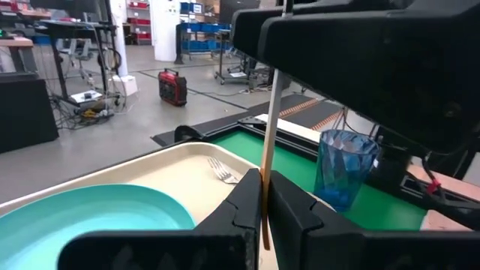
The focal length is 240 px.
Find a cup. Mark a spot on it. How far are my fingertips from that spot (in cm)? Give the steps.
Where the fingertips would meet: at (264, 179), depth ≈ 11.0 cm
Cup: at (343, 167), depth ≈ 36.8 cm
Forward = object depth - fingertip depth = 36.8 - 11.0 = 25.8 cm
Right of the fingertips ≈ 14.5 cm
Down from the fingertips ≈ 2.7 cm
Distance = sqrt(forward^2 + right^2 + down^2) = sqrt(25.8^2 + 14.5^2 + 2.7^2) = 29.7 cm
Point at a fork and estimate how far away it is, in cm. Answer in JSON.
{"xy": [226, 176], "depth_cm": 46.0}
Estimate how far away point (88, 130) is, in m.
2.64
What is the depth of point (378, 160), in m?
0.46
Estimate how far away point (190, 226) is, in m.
0.30
